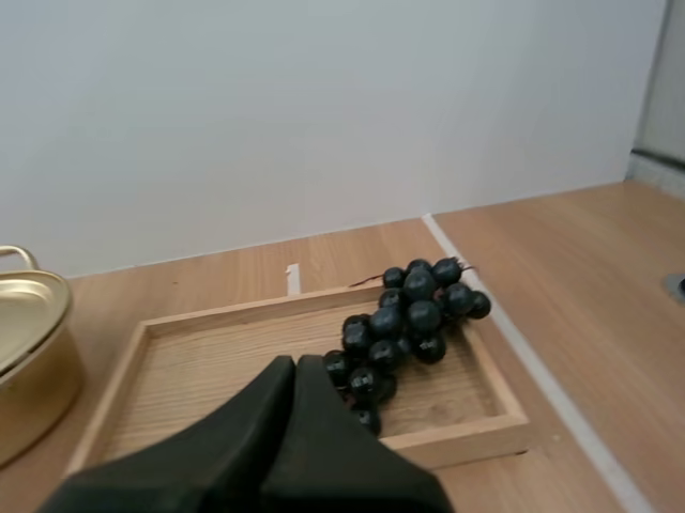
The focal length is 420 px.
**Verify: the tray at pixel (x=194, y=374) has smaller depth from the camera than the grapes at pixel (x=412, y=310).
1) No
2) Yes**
1) No

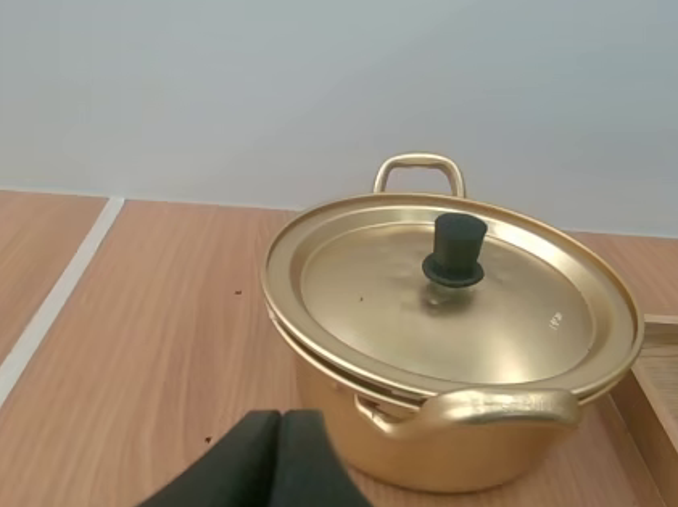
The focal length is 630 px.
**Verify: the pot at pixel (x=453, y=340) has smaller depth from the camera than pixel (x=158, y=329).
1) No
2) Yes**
2) Yes

